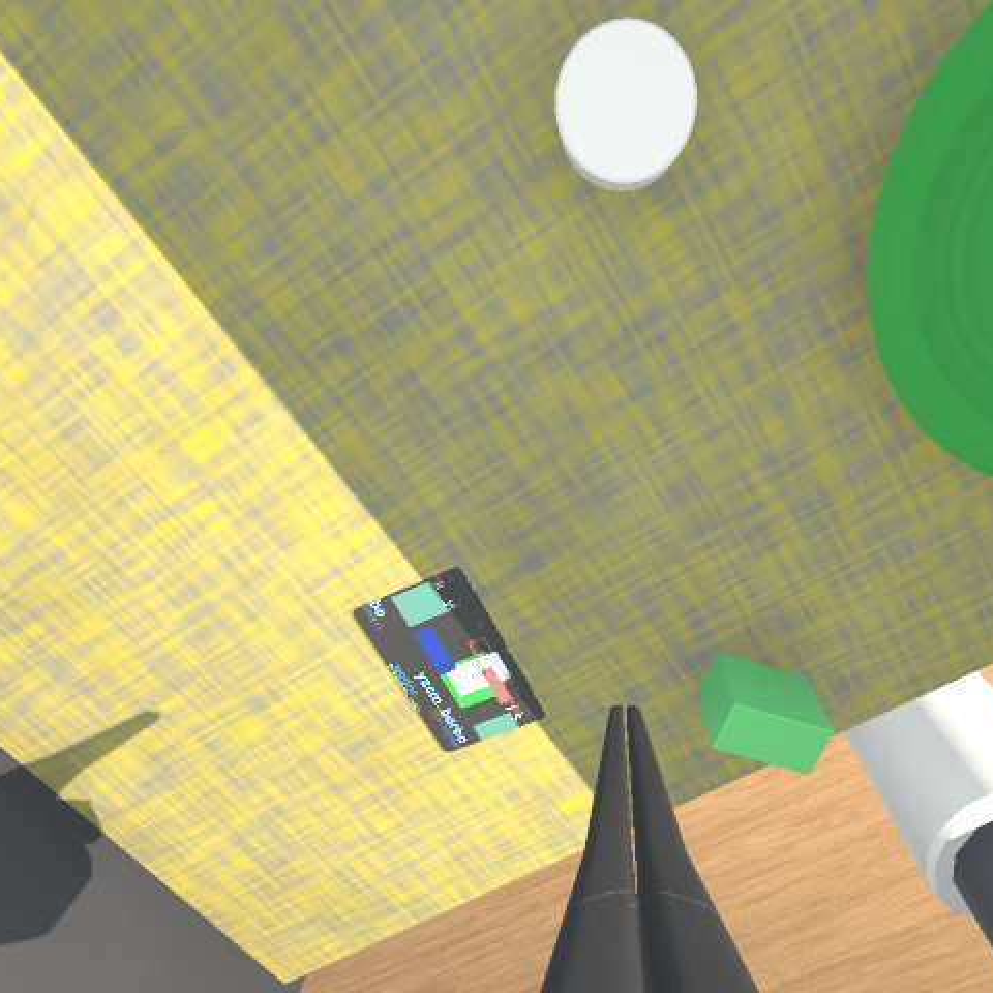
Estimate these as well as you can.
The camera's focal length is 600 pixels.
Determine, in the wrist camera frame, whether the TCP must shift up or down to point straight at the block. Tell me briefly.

The gripper should go down.

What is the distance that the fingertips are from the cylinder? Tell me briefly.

Something like 17.0 centimeters.

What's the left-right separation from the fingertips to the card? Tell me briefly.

Around 7.0 centimeters left.

